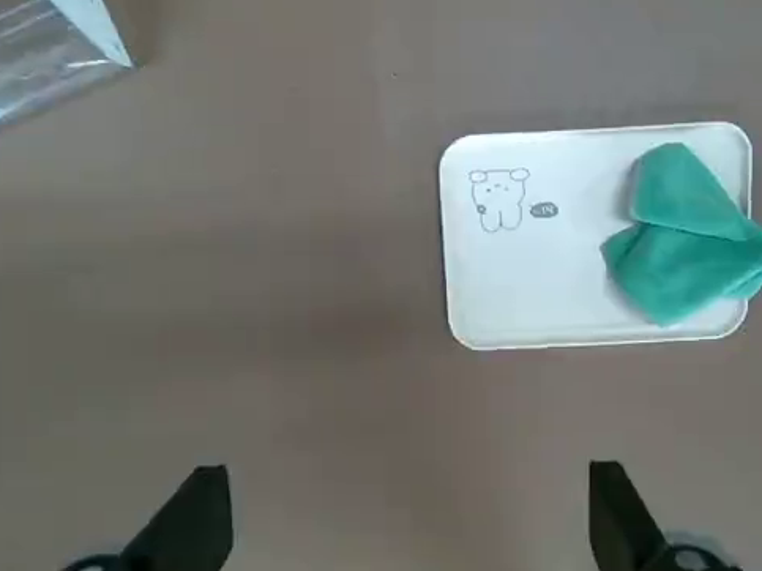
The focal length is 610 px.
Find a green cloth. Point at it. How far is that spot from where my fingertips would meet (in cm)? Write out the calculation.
Where the fingertips would meet: at (415, 467), depth ≈ 15.6 cm
Green cloth: at (693, 251), depth ≈ 57.8 cm
Ahead = object depth − fingertip depth = 57.8 − 15.6 = 42.2 cm
Right of the fingertips ≈ 24.1 cm
Down from the fingertips ≈ -5.6 cm
Total distance = √(ahead² + right² + down²) = √(42.2² + 24.1² + (-5.6)²) = 48.9 cm
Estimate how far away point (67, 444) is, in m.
0.678
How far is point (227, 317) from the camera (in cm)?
64.7
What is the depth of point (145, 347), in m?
0.656
